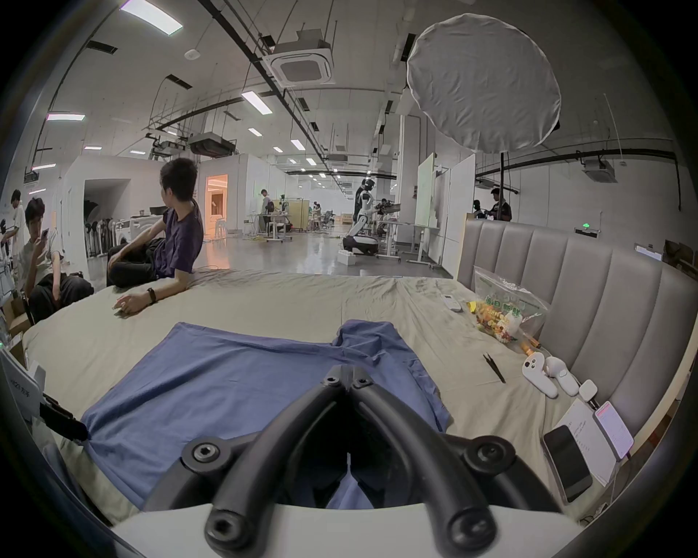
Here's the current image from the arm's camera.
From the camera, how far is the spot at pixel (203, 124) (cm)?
449.9 cm, roughly.

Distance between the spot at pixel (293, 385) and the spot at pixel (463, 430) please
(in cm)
It comes to 31.3 cm.

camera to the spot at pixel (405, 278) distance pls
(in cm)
Roughly 107.5 cm from the viewpoint.

